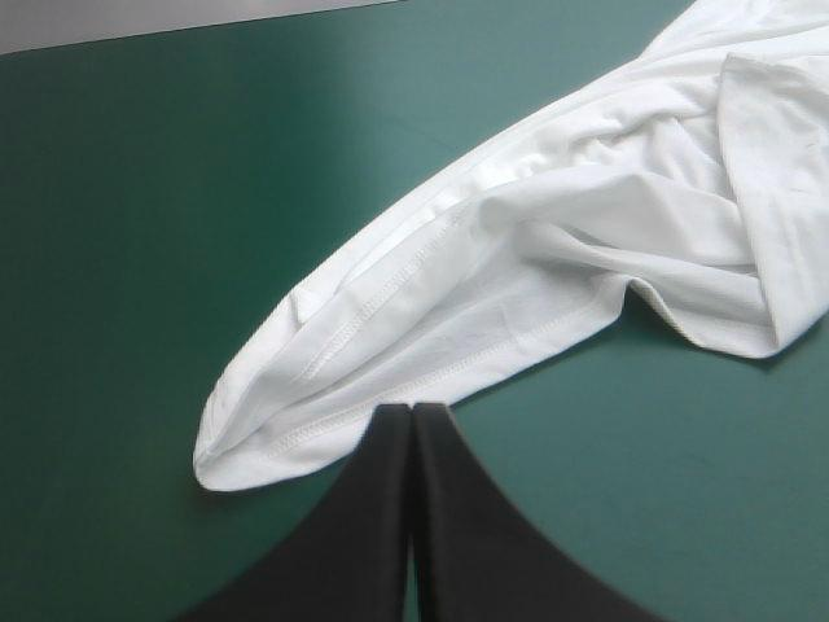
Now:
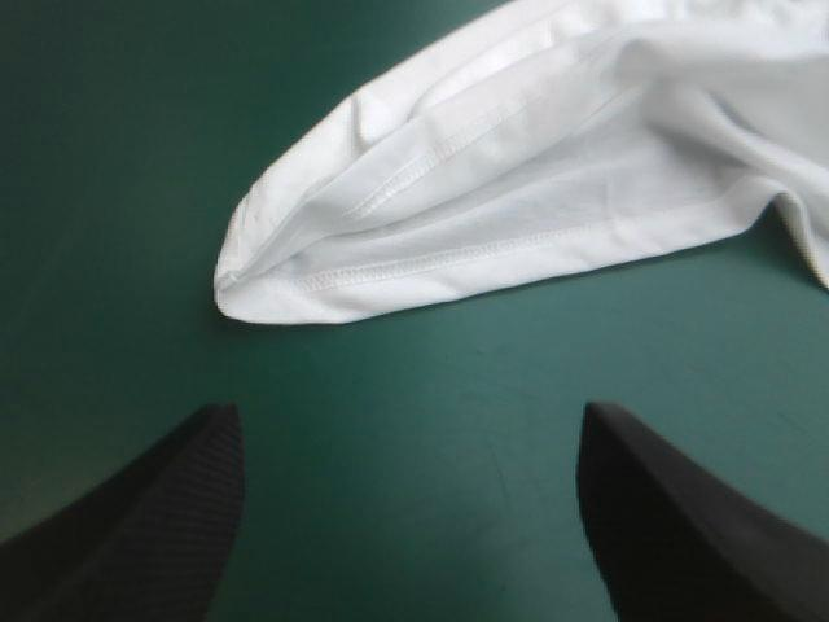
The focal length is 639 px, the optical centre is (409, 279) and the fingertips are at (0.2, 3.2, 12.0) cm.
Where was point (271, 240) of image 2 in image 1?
[234, 415]
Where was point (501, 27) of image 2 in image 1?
[397, 217]
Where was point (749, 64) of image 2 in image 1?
[577, 196]
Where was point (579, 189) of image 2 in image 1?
[482, 319]
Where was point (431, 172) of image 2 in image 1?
[359, 333]
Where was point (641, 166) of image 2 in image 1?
[526, 291]
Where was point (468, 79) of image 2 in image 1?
[375, 257]
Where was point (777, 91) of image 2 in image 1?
[607, 212]
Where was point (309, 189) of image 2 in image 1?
[260, 368]
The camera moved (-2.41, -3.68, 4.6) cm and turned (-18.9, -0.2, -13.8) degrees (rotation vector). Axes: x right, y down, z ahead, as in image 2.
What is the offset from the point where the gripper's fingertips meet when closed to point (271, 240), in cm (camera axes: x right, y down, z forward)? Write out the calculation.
In image 1: (234, 415)
Lens distortion: small
Corrected for the turn = (234, 415) rotated by (18.9, 0.2, 13.8) degrees = (235, 159)
Disparity in y = 159 - 240 = -81 px
Pixels from centre = 159 - 279 = -120 px
Depth = (focal length * move down - pixels from centre * move ahead) / disparity = (639 * (-3.68) - (-120) * 4.6) / (-81) = (-2351.52 - (-552)) / (-81) = -1799.52 / (-81) = 22.2 cm
Right of the camera = (x - centre x) * depth / focal length = (271 - 409) * 22.2 / 639 = -4.8 cm
Down from the camera = (y - centre y) * depth / focal length = (240 - 279) * 22.2 / 639 = -1.4 cm
Offset = (right, down, depth) - fingertips = (-4.8, -1.4, 22.2) - (0.2, 3.2, 12.0) = (-5.0, -4.6, 10.2) cm
Would the fingertips close on that exact spot? no
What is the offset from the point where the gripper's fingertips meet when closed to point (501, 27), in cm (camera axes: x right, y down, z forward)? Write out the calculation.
In image 1: (397, 217)
Lens distortion: small
Corrected for the turn = (397, 217) rotated by (18.9, 0.2, 13.8) degrees = (442, -10)
Disparity in x = 442 - 501 = -59 px
Pixels from centre = 442 - 409 = 33 px
Depth = (focal length * move right - pixels from centre * move ahead) / disparity = (639 * (-2.41) - 33 * 4.6) / (-59) = (-1539.99 - 151.8) / (-59) = -1691.79 / (-59) = 28.7 cm
Right of the camera = (x - centre x) * depth / focal length = (501 - 409) * 28.7 / 639 = 4.1 cm
Down from the camera = (y - centre y) * depth / focal length = (27 - 279) * 28.7 / 639 = -11.3 cm
Offset = (right, down, depth) - fingertips = (4.1, -11.3, 28.7) - (0.2, 3.2, 12.0) = (3.9, -14.5, 16.7) cm
Would the fingertips close on that exact spot? no
